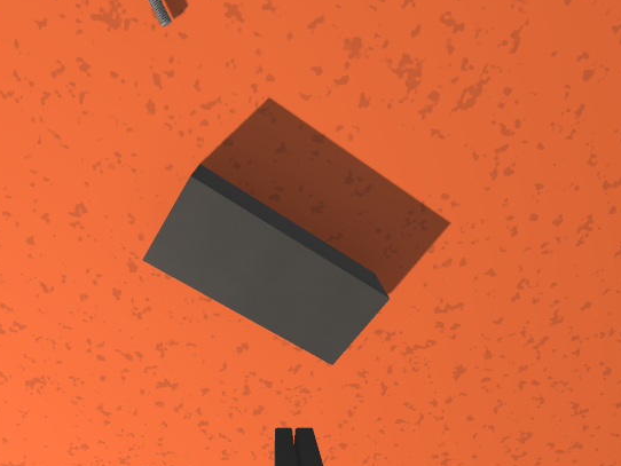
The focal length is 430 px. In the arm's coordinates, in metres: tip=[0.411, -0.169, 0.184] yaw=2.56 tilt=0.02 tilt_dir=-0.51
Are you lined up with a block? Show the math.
Block: at (265, 267)
Going straight down, the gripper lands at: (279, 290)
Gap right in the image ≈ -0.006 m
Gap up in the image ≈ 0.011 m
Image right, in the arm's axes = (cos(yaw), sin(yaw)) = (cos(2.56), sin(2.56)) = (-0.836, 0.549)
Image up, in the arm's axes = (-sin(yaw), cos(yaw)) = (-0.549, -0.836)
Move = gap right × image right + gap up × image up = -0.006 × (-0.836, 0.549) + 0.011 × (-0.549, -0.836) = (-0.001, -0.012) m
New position = tip + move = (0.411, -0.169) + (-0.001, -0.012) = (0.410, -0.181) m
Length of the move = √((-0.001)² + (-0.012)²) = 0.012 m
Lined up (within 0.02 m)? 0.012 < 0.02, so yes
